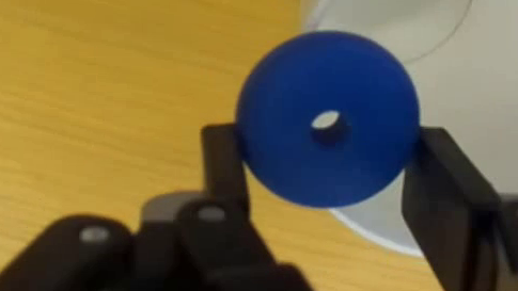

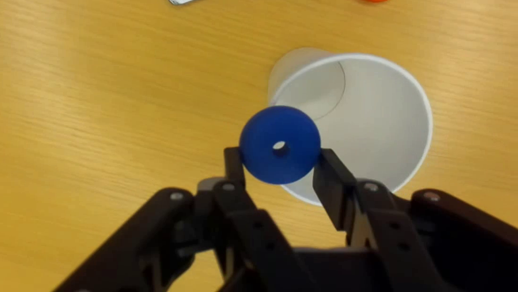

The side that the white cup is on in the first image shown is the right.
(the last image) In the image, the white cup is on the right.
